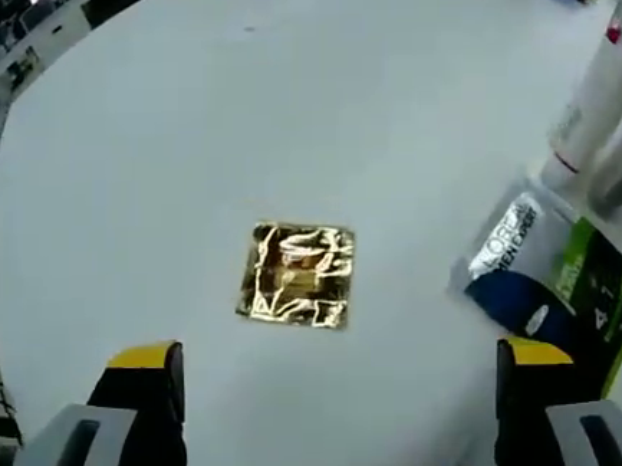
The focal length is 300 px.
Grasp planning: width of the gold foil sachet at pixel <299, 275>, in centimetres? roughly 6.3 cm
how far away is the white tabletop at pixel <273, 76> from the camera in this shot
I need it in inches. Looks like 10.8 in.
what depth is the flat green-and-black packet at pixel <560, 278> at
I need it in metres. 0.158 m.
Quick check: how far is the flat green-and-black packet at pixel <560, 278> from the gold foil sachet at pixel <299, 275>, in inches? Straight line: 6.8 in.
